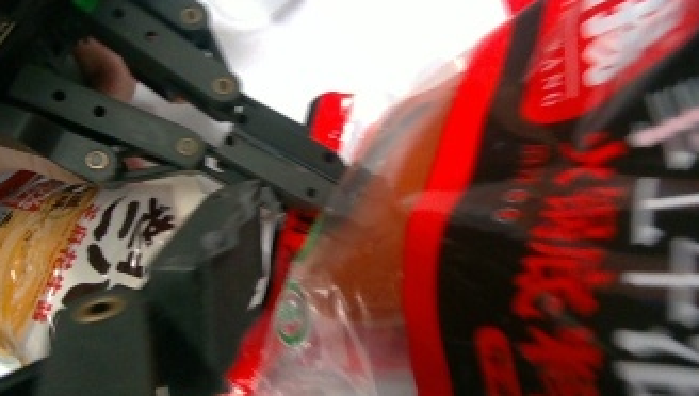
What distance separates point x=197, y=326 from the camera?
=> 7.8 centimeters
Looking at this photo, what's the depth of point x=124, y=133?
=> 12.6 centimeters
Which has the larger distance to the camera, point x=457, y=28 or point x=256, y=105?
=> Point x=457, y=28
Point x=437, y=9 is how far from the camera?
=> 17.4 centimeters
How long would a straight line from point x=457, y=28 to point x=437, y=9 be?
=> 1.4 centimeters
Could you estimate how far point x=41, y=335 is from the camera?
=> 16.7 centimeters
